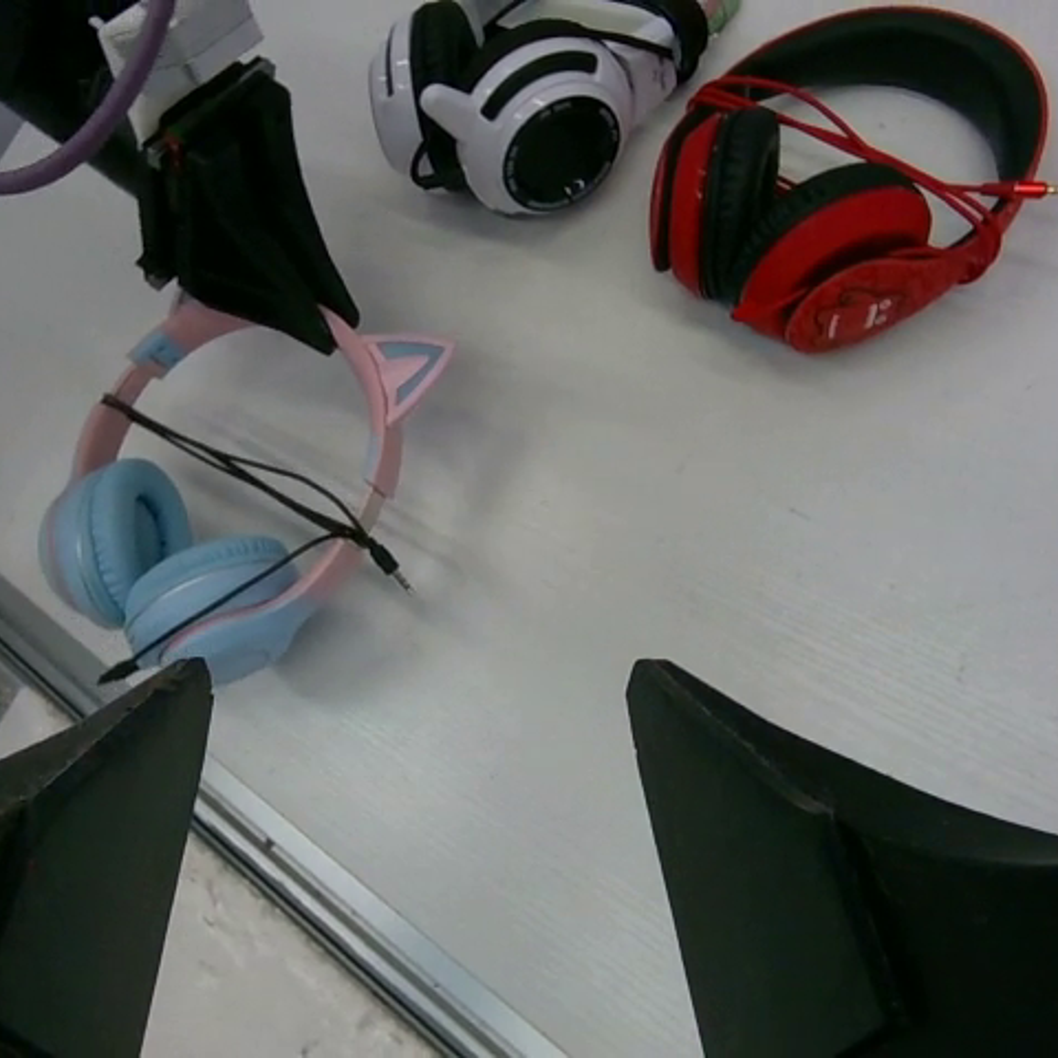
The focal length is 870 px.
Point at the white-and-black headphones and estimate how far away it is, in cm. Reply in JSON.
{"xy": [538, 100], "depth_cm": 42.6}
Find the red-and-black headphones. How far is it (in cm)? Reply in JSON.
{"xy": [847, 188], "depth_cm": 35.9}
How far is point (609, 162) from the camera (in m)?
0.463
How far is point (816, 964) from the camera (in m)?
0.079
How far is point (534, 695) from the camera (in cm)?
43.7
